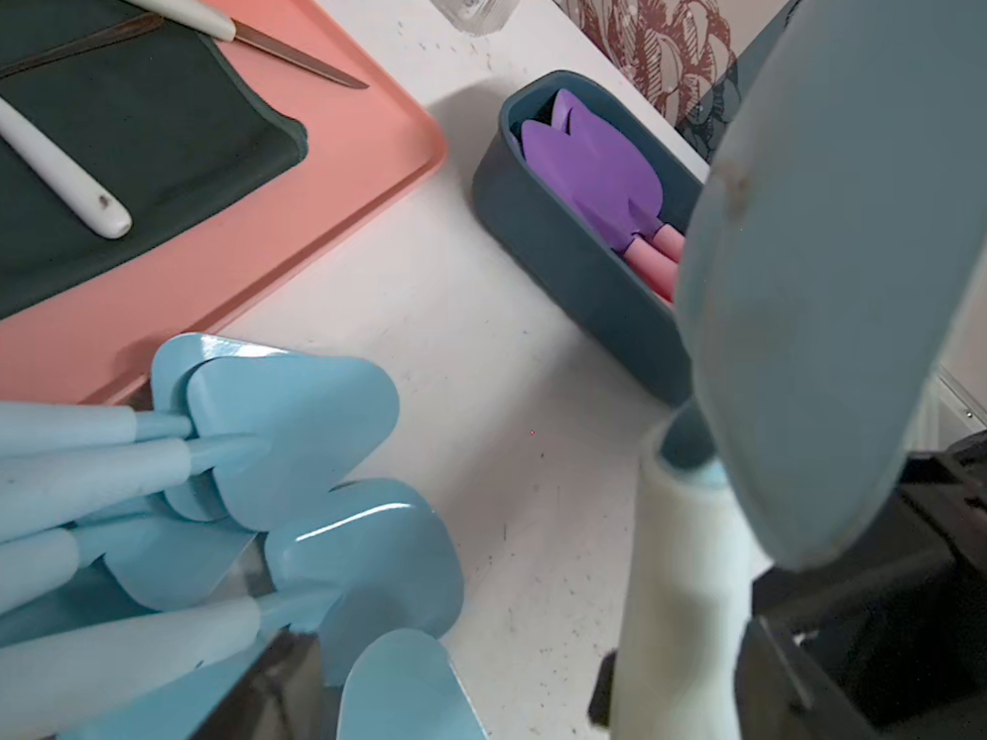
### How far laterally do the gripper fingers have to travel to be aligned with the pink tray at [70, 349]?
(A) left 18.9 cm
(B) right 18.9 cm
(A) left 18.9 cm

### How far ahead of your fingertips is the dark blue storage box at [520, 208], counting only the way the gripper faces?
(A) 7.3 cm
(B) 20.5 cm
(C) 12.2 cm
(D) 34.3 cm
(D) 34.3 cm

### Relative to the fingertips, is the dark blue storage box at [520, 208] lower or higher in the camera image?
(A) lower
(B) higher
(B) higher

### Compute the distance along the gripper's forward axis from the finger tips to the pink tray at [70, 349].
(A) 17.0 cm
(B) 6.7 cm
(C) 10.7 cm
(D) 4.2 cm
(A) 17.0 cm

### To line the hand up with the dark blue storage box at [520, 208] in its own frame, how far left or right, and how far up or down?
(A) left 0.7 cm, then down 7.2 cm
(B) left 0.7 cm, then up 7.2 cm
(A) left 0.7 cm, then down 7.2 cm

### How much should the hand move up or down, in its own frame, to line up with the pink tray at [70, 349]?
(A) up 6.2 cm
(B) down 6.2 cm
(B) down 6.2 cm

